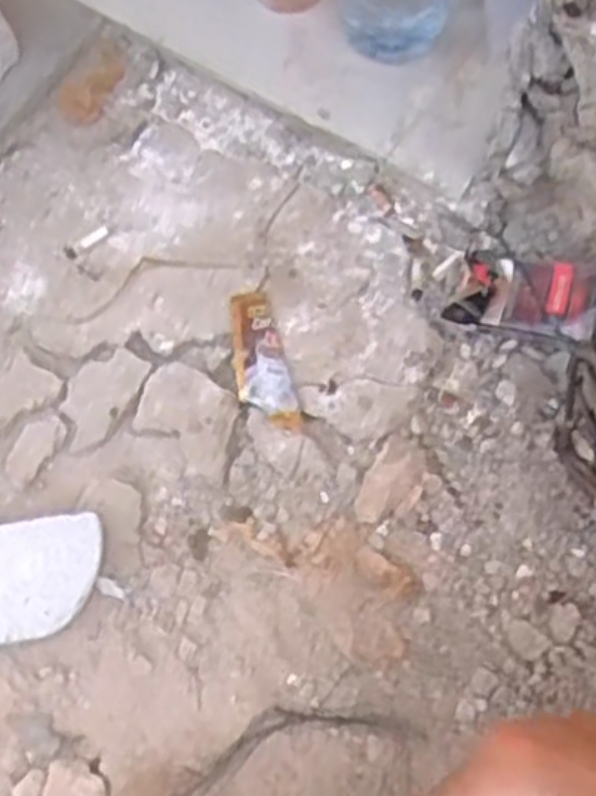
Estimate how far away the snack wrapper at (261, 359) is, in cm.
68.8
